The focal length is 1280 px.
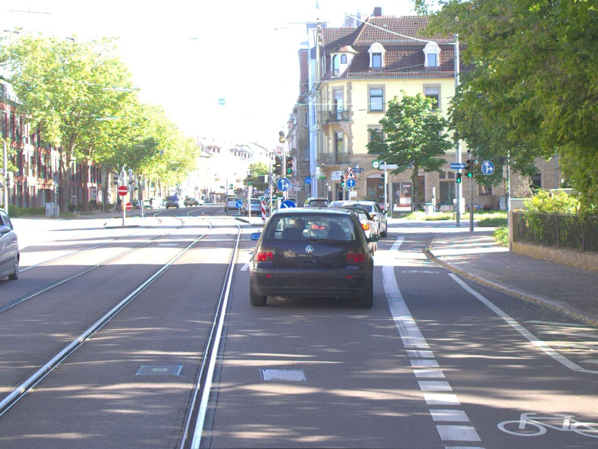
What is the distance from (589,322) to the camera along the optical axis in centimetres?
1616

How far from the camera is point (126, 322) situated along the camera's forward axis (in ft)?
52.1

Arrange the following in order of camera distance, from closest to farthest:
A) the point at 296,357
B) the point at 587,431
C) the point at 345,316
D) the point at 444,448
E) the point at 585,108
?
the point at 444,448, the point at 587,431, the point at 296,357, the point at 345,316, the point at 585,108

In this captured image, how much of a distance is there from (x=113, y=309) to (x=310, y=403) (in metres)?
8.26

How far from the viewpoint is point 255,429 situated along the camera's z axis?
8.53 m

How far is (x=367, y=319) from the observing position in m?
16.3

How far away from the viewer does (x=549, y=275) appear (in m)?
23.8

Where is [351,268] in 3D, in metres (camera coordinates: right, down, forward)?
(0.70, 0.57, 16.86)

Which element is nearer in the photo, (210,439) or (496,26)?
(210,439)

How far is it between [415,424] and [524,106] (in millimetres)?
15274

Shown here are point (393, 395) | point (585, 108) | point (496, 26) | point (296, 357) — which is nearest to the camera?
point (393, 395)

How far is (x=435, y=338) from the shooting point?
1417 centimetres

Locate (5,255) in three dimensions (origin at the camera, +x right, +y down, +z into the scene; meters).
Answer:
(-5.09, 0.53, 22.21)

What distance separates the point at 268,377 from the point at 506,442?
10.1 ft

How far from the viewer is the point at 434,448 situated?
7.98 metres

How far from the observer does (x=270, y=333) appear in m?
14.4

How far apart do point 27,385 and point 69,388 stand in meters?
0.44

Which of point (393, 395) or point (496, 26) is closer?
point (393, 395)

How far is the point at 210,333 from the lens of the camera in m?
14.4

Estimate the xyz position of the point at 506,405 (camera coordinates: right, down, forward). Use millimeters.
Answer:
(1571, 1362, 9714)

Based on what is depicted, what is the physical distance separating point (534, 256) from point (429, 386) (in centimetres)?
2092

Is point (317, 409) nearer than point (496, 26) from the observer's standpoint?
Yes

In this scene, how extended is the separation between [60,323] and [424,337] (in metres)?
4.50
